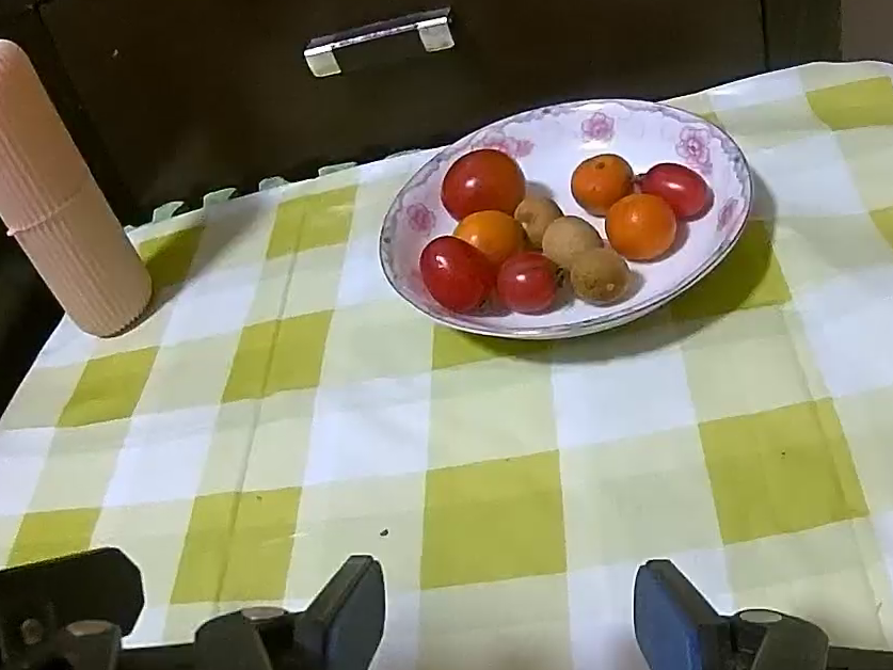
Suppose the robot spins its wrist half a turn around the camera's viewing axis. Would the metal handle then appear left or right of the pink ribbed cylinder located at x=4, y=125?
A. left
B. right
A. left
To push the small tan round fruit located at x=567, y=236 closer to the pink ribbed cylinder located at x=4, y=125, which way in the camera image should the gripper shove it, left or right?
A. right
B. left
B. left
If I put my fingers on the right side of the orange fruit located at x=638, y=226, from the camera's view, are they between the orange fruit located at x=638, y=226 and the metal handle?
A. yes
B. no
B. no
